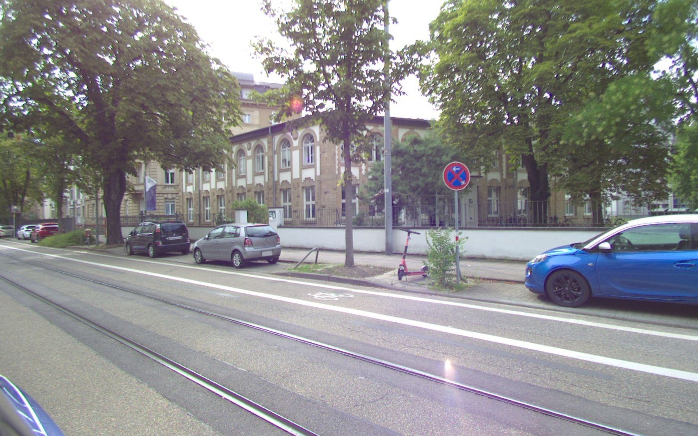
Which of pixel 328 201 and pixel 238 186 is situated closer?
pixel 328 201

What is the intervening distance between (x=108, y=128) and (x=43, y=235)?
15.7 meters

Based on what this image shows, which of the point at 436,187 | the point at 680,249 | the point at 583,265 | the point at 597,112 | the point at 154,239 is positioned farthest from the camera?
the point at 436,187

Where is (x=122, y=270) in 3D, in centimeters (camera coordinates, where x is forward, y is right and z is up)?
(1245, -727, -164)

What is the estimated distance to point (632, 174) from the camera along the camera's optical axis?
16.1 m

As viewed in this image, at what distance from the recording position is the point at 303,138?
26.8m

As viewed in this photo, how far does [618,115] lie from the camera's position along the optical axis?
575 inches

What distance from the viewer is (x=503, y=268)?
1052cm

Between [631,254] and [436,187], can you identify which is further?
[436,187]

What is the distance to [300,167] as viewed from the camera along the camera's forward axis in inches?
1056

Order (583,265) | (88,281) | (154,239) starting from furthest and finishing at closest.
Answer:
1. (154,239)
2. (88,281)
3. (583,265)

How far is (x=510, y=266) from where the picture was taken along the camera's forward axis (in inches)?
428

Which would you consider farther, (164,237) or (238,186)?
(238,186)

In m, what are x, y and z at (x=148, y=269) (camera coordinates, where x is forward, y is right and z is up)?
(13.00, -6.69, -1.66)

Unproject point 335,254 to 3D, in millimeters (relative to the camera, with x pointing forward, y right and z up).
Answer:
(15623, -541, -1387)

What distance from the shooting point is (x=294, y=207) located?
2734 cm

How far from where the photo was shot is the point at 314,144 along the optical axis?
31.0m

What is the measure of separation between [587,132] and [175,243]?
698 inches

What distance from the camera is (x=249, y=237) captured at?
1265 centimetres

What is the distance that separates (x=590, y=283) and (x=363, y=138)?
6880 mm

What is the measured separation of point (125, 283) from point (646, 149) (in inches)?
830

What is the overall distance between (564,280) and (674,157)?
12938 mm

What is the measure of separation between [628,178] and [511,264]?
11473 mm
